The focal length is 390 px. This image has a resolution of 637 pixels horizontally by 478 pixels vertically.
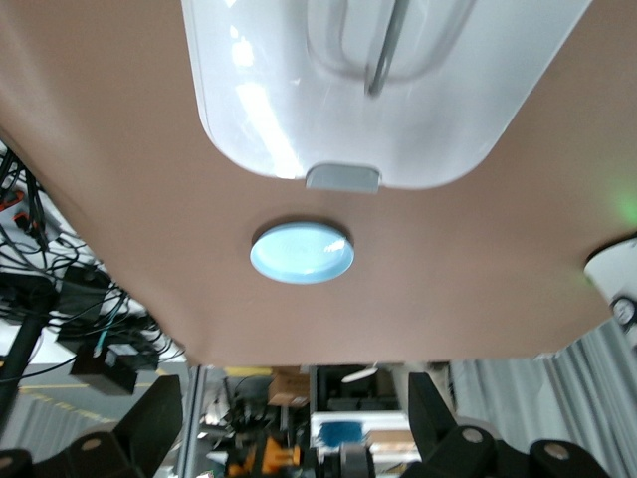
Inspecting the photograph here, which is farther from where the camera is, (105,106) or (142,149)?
(142,149)

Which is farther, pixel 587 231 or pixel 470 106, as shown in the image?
pixel 587 231

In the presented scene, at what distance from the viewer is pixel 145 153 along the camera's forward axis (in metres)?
0.509

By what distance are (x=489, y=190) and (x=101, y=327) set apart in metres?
0.907

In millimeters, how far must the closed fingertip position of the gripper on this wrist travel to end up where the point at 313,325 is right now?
862

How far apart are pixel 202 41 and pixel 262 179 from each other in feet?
1.066

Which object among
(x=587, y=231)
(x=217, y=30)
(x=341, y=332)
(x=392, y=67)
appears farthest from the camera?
(x=341, y=332)

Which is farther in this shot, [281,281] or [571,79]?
[281,281]

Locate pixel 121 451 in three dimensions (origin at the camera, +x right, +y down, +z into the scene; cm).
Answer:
(-5.3, 5.6, 10.2)

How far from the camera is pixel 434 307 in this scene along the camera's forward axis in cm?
92.8

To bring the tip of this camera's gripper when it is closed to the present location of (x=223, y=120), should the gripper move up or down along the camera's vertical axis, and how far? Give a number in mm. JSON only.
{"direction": "up", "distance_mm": 148}

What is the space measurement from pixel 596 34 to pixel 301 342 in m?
0.939

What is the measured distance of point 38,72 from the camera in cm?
41.0

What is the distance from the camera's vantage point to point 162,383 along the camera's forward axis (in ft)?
0.455

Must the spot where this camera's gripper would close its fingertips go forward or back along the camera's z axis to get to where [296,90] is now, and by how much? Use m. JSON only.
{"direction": "forward", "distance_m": 0.100}

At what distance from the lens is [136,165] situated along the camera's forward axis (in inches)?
20.70

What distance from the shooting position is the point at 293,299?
2.882 ft

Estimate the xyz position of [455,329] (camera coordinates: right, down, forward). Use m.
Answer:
(0.367, 0.241, 1.046)

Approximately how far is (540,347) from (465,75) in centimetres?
117.9

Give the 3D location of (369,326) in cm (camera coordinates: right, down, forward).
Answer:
(12.9, 22.5, 101.5)

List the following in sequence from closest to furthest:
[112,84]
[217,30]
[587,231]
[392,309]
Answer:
[217,30], [112,84], [587,231], [392,309]

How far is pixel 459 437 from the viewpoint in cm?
10.4

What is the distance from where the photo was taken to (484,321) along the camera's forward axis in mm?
1010

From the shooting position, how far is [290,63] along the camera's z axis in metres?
0.248

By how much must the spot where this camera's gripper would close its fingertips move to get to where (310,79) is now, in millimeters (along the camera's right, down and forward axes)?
(4, -168, 94)

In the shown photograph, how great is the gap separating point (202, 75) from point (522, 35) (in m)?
0.204

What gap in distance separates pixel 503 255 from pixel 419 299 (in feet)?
0.728
